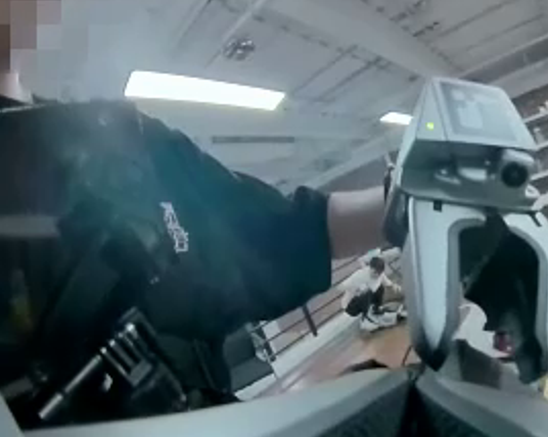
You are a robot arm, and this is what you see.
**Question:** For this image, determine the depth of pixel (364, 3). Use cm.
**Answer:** 231 centimeters

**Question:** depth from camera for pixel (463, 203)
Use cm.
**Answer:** 17 centimeters

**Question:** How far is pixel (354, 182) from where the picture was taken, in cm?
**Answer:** 504 centimeters

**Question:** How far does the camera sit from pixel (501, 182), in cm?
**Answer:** 16 centimeters

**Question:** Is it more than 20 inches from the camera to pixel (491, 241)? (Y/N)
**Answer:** N

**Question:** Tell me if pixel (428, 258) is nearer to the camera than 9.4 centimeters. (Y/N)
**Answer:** N

